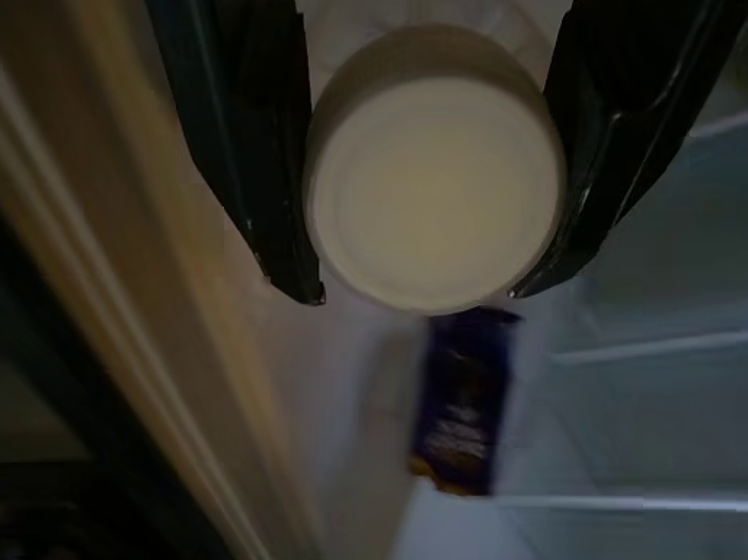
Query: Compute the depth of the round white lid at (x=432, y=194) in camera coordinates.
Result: approximately 77 millimeters
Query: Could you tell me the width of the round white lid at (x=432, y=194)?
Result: approximately 34 millimeters
